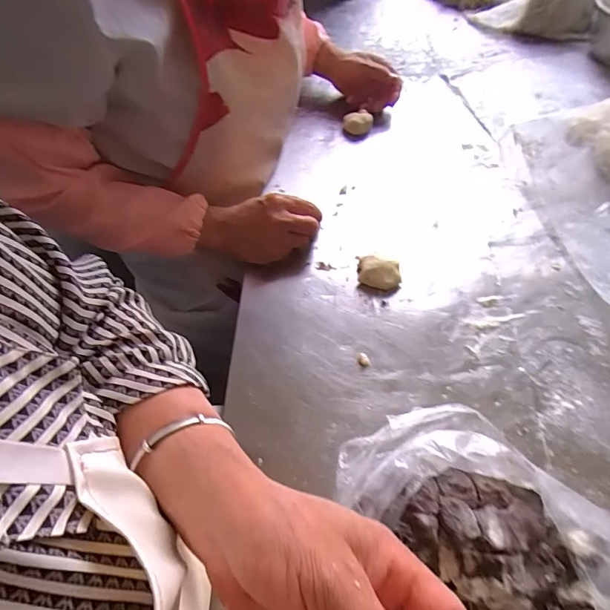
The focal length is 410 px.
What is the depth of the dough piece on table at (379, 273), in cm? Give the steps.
Edge pixels: (357, 273), (400, 273)
True span ≈ 4.9 cm
Apparent span = 400 - 357 = 43 px
Depth = focal length * true span / apparent span = 410 * 4.9 / 43 = 46.7 cm
